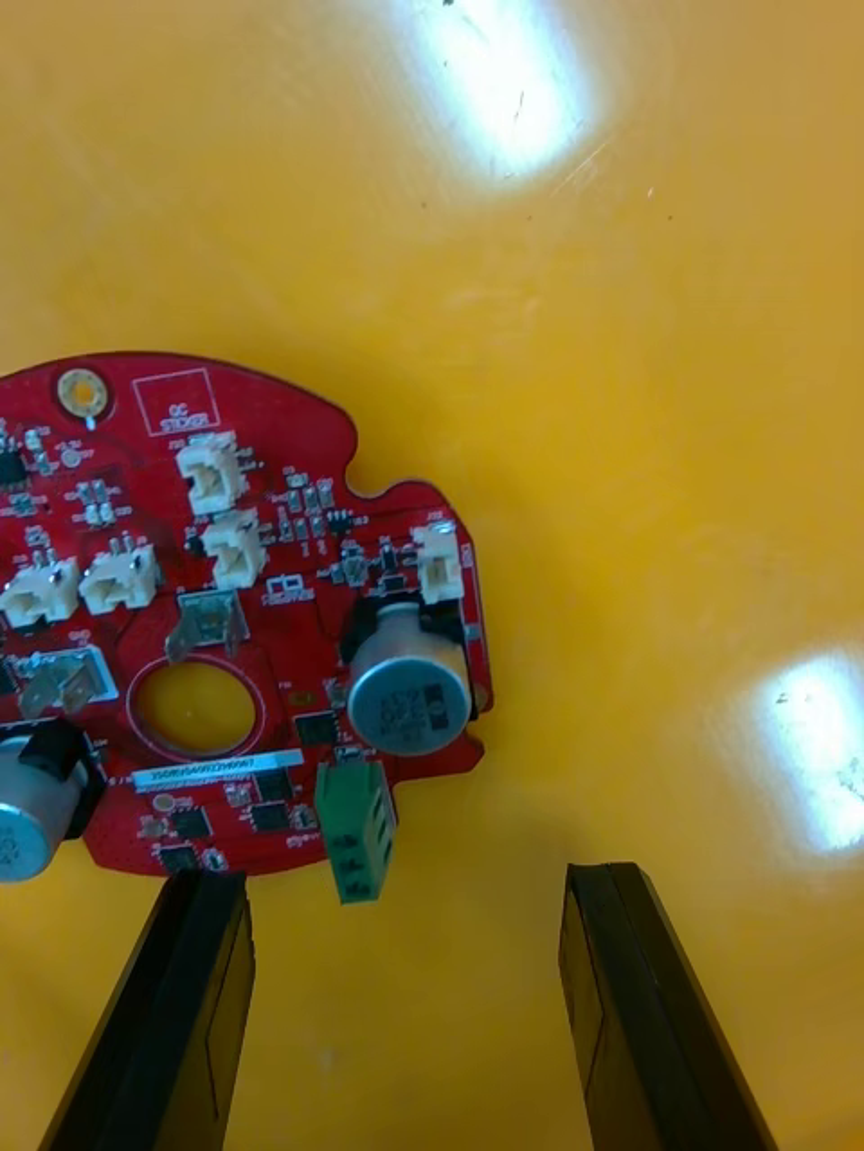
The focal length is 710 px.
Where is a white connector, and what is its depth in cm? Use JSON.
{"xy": [211, 470], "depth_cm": 8.7}
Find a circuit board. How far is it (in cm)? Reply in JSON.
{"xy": [126, 522], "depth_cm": 9.5}
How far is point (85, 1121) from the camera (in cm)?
6.9
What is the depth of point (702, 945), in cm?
13.3
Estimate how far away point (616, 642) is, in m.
0.115
